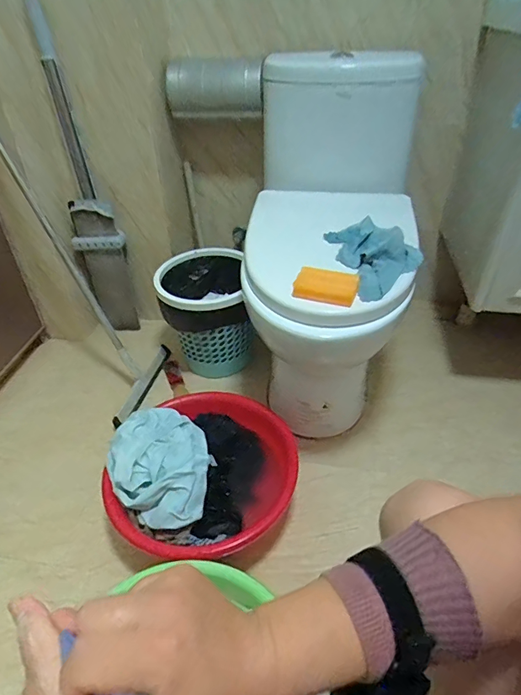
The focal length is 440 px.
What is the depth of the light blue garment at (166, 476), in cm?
82.3
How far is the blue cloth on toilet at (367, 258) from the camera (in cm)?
82.0
